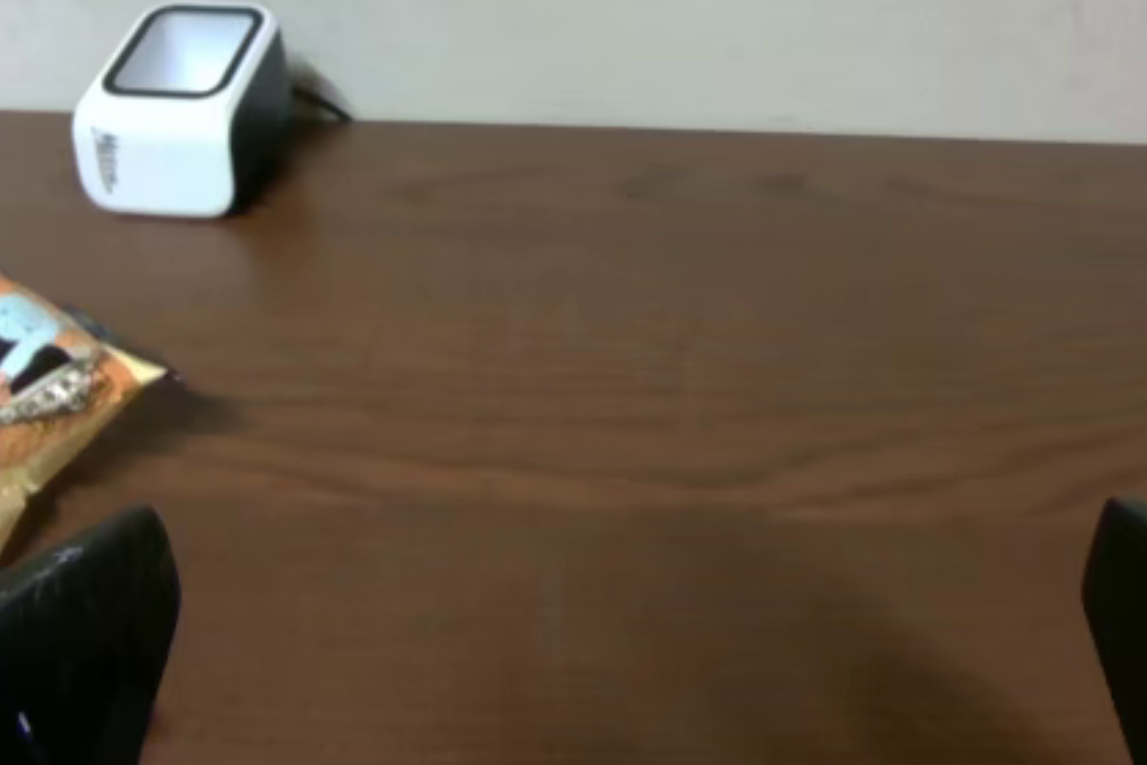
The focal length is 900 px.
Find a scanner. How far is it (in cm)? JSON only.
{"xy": [177, 111], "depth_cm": 46.2}
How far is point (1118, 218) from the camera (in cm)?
50.6
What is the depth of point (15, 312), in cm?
31.3
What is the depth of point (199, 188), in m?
0.472
